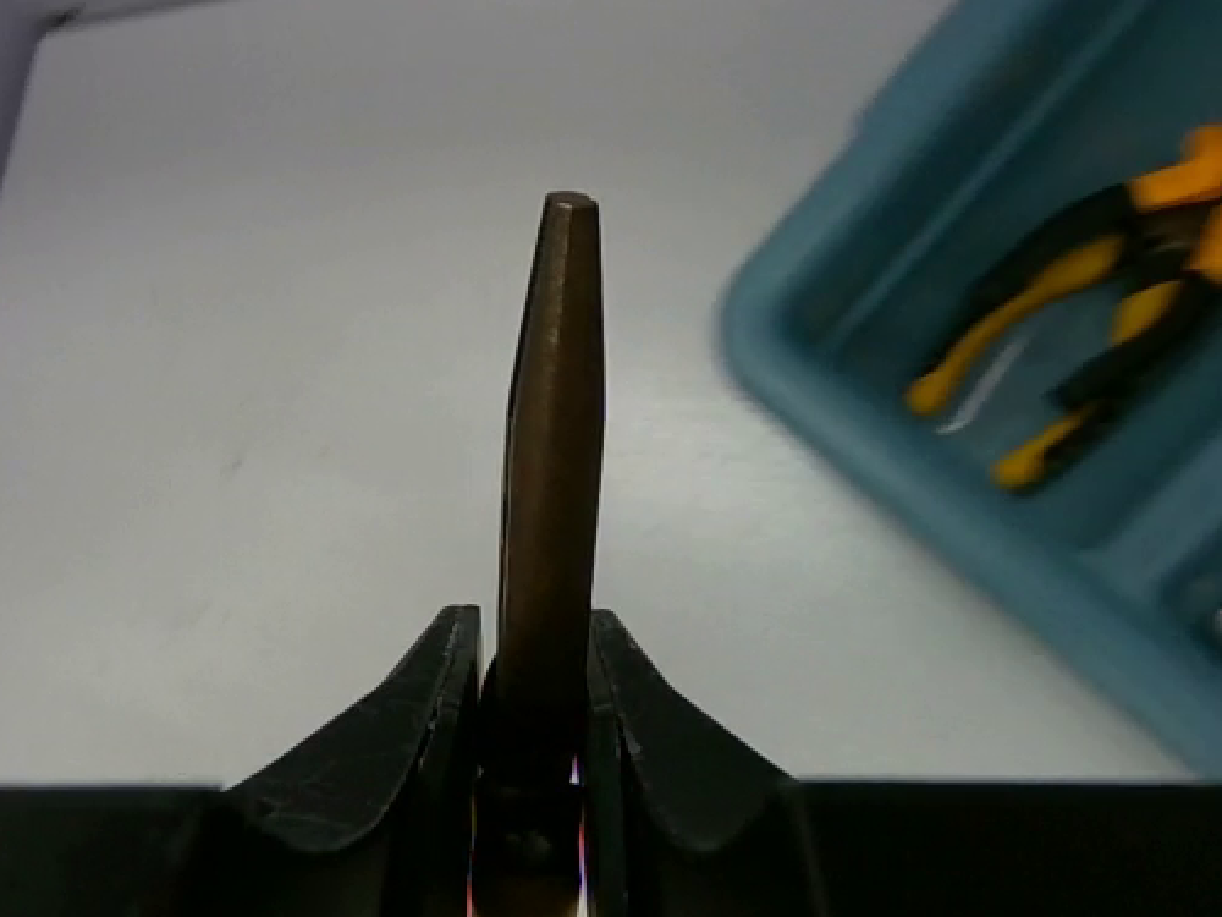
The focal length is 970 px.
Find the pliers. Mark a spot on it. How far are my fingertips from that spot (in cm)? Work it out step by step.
Where the fingertips would meet: at (527, 629), depth ≈ 14.9 cm
Pliers: at (1179, 231), depth ≈ 30.0 cm
Ahead = object depth - fingertip depth = 30.0 - 14.9 = 15.1 cm
Right of the fingertips ≈ 20.5 cm
Down from the fingertips ≈ -10.4 cm
Straight-line distance = sqrt(ahead^2 + right^2 + down^2) = sqrt(15.1^2 + 20.5^2 + (-10.4)^2) = 27.5 cm
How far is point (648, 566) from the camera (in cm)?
39.0
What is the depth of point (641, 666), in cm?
11.4
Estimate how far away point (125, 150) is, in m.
0.611
